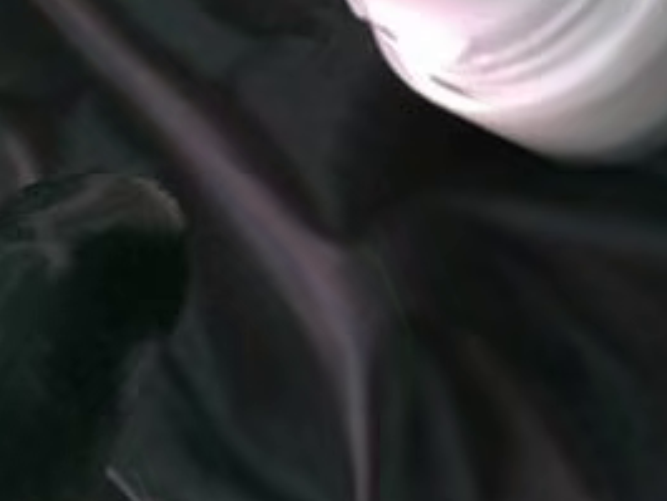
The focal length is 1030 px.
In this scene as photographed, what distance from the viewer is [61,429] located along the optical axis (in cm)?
7.5

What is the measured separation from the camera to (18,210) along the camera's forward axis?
0.263 ft

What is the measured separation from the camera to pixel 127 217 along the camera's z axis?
0.087 meters

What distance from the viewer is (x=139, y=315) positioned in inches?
3.50

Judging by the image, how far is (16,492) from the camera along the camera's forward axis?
0.070m
